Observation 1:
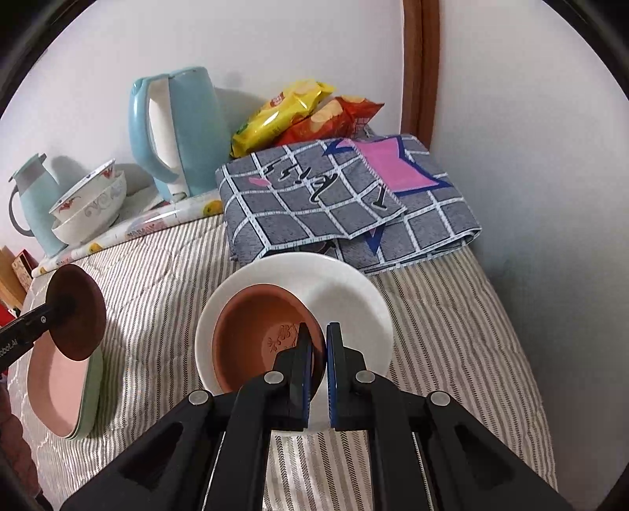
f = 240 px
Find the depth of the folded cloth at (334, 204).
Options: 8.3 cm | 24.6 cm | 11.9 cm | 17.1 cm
24.6 cm
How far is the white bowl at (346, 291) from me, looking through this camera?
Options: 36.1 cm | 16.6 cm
16.6 cm
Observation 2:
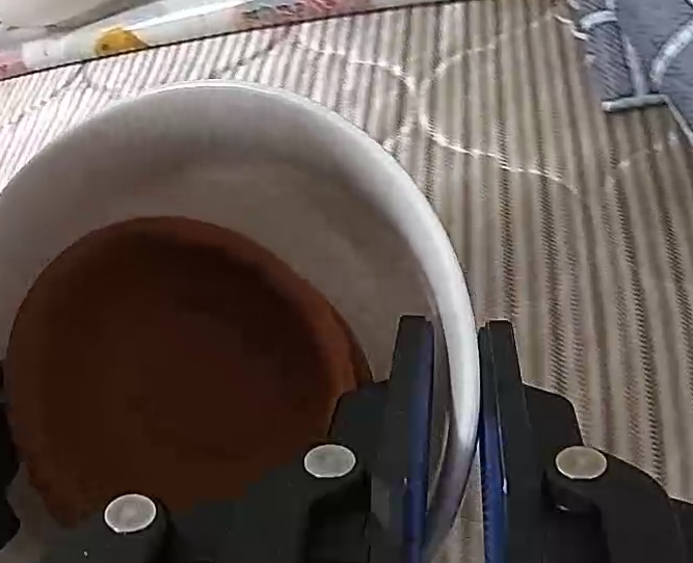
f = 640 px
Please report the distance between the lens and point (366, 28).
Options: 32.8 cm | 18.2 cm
32.8 cm
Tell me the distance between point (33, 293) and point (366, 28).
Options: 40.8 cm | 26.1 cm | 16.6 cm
26.1 cm
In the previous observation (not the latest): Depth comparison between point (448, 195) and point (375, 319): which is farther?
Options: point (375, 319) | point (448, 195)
point (448, 195)
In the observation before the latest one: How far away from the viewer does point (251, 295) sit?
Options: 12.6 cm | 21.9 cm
12.6 cm
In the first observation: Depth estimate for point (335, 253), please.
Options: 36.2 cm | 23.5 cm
23.5 cm
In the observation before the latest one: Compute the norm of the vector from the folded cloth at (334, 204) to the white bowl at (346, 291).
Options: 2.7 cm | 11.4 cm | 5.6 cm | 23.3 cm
11.4 cm
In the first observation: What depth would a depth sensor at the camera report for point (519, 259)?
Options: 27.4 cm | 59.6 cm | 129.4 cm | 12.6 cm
27.4 cm
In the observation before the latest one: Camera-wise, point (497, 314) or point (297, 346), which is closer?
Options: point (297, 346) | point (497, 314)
point (297, 346)
